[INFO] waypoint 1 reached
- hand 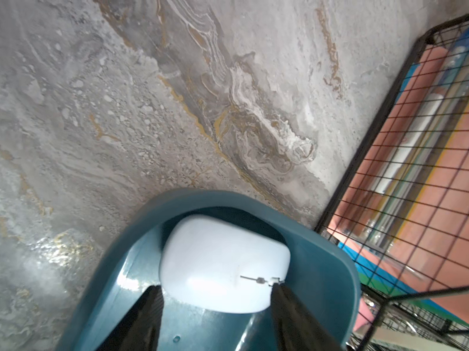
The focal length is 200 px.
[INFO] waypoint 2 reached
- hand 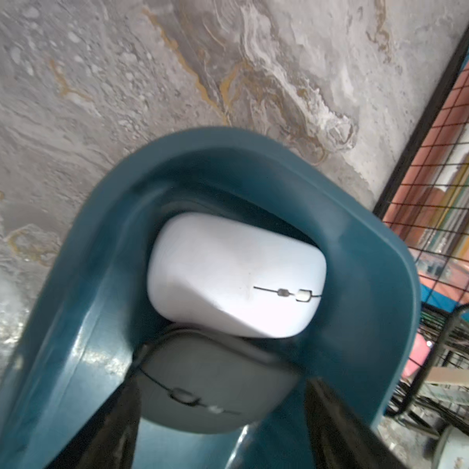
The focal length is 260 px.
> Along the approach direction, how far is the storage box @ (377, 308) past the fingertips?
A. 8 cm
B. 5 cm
B.
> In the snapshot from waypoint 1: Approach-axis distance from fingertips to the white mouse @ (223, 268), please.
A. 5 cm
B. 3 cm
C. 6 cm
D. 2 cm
B.
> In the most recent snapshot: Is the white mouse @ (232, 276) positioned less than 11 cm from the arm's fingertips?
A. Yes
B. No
A.
